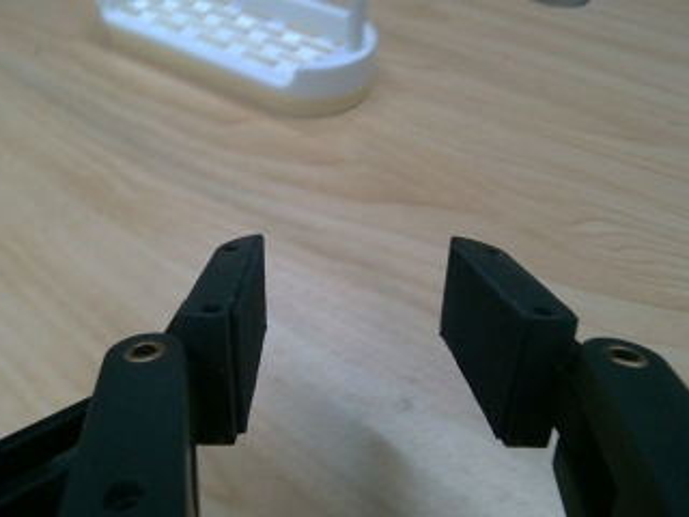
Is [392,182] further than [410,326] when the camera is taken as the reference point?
Yes

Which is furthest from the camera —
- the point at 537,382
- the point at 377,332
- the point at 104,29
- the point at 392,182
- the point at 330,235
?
the point at 104,29

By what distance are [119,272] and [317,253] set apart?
7.0 cm

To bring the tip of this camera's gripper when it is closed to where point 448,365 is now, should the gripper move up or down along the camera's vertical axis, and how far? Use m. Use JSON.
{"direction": "down", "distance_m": 0.026}

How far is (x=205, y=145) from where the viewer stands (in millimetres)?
206

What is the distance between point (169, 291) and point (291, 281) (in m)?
0.042

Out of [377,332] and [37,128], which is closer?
[377,332]

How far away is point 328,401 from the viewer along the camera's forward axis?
13.5 cm

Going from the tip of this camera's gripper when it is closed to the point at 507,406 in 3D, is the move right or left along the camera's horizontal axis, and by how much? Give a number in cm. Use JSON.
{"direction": "right", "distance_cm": 2.4}

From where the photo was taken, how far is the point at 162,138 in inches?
8.14

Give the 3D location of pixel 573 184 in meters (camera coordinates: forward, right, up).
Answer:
(0.206, 0.098, 0.032)

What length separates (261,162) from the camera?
201 millimetres

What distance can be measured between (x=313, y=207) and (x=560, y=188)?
10.6 centimetres

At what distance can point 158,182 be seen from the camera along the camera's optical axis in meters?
0.189

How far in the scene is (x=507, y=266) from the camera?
9.0 centimetres

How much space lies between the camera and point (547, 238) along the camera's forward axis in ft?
0.603

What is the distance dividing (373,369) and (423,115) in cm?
14.0

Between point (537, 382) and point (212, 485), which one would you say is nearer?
point (537, 382)

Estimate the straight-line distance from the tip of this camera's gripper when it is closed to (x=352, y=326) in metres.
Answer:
0.042

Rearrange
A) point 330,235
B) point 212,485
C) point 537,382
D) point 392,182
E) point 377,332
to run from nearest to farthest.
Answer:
point 537,382 < point 212,485 < point 377,332 < point 330,235 < point 392,182

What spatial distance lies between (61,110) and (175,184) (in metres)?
0.082

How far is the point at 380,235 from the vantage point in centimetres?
17.8

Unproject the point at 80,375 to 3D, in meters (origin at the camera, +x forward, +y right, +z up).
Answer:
(0.134, -0.078, -0.035)

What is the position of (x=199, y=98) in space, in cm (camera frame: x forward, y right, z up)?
(22.9, -7.2, 8.0)

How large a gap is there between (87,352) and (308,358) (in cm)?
6.8

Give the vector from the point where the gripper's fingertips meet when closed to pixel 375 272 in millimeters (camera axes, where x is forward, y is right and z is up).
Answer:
(54, 9, 1)

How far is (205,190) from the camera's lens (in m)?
0.188
